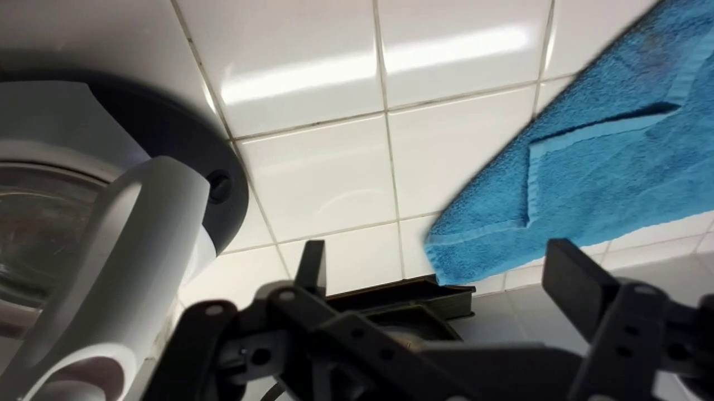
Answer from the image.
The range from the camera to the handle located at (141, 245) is 173 mm.
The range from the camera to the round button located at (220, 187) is 277 mm.
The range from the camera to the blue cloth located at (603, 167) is 340 mm.
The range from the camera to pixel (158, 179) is 194 mm.
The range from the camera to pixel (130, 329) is 158 mm.
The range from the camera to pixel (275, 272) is 398 mm.
